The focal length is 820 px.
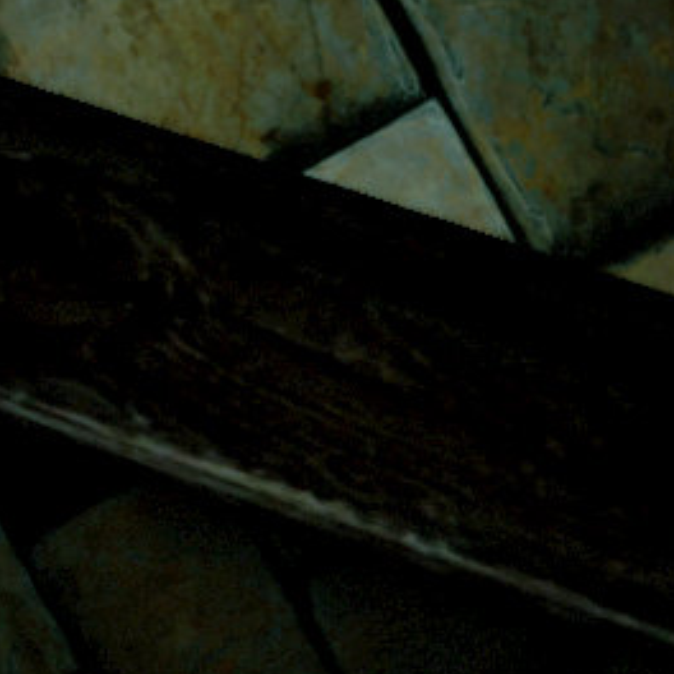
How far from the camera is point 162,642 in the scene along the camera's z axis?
4.56 ft

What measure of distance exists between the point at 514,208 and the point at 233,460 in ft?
1.23

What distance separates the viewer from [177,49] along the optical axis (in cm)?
81

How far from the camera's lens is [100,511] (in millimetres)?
1392

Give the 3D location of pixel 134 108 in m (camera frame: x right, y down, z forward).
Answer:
(-0.21, -0.22, 0.81)

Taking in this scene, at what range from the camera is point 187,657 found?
139 centimetres

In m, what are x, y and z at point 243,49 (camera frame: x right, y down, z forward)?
(-0.10, -0.28, 0.82)

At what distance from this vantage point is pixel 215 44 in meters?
0.82

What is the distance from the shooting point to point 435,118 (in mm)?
830

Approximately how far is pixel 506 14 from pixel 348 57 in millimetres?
156

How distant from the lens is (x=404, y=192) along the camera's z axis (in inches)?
32.5

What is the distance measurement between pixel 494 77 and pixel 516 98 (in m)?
0.03

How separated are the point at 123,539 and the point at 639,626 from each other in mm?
870

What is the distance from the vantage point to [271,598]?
55.5 inches

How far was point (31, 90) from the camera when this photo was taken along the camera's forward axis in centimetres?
100

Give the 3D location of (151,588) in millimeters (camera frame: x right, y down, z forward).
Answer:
(-335, 452, 1393)
